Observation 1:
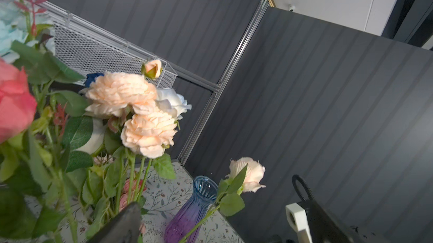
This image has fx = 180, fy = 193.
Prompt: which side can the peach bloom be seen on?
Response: left

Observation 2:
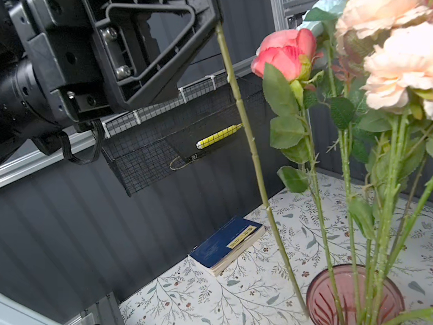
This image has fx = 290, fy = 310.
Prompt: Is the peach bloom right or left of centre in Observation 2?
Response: right

